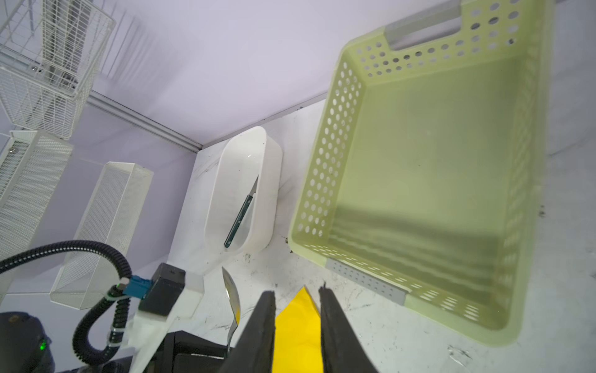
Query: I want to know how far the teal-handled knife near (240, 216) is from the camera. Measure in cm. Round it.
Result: I'd say 45 cm.
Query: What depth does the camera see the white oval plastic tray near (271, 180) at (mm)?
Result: Somewhere near 408 mm.
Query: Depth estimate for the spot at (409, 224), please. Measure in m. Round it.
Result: Its depth is about 0.26 m.
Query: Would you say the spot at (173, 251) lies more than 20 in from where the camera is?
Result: Yes
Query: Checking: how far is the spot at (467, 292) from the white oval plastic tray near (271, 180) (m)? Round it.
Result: About 0.31 m apart.
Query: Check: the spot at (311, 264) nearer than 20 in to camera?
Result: Yes
